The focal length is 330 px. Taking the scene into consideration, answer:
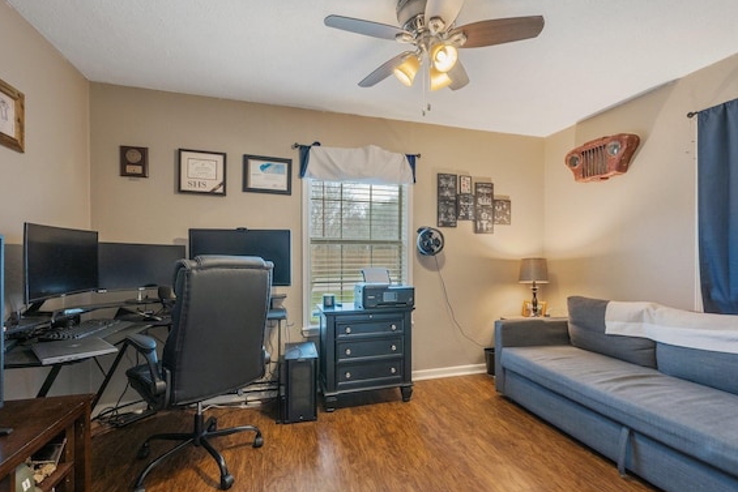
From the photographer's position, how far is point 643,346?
89.6 inches

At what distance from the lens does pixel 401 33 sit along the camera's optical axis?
5.26 ft

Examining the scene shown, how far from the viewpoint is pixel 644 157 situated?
2.65 m

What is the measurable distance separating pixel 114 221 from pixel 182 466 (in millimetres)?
1862

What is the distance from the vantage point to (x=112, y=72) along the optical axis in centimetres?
242

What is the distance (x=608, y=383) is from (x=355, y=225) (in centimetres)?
227

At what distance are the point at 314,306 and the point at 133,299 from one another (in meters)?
1.42

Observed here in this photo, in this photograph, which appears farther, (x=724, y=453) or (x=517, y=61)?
(x=517, y=61)

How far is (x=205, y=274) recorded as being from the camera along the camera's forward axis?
5.38 ft

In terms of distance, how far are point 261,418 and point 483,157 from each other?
127 inches

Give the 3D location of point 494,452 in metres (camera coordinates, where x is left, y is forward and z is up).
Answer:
(-0.80, 2.08, -1.32)

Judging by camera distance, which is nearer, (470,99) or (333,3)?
(333,3)

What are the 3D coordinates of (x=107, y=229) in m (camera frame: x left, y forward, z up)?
(2.04, 2.59, 0.13)

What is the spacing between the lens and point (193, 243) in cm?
252

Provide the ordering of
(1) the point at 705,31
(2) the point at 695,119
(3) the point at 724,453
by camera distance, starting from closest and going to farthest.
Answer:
(3) the point at 724,453 < (1) the point at 705,31 < (2) the point at 695,119

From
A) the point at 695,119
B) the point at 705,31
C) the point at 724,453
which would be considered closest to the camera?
the point at 724,453

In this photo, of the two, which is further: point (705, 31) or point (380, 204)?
point (380, 204)

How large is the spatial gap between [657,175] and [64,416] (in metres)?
3.90

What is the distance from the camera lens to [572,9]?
172cm

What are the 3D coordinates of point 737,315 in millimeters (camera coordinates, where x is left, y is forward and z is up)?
(-2360, 2044, -443)

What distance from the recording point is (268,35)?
1.98 m

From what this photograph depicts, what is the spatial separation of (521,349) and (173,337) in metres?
2.55

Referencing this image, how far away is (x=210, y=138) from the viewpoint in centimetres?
280
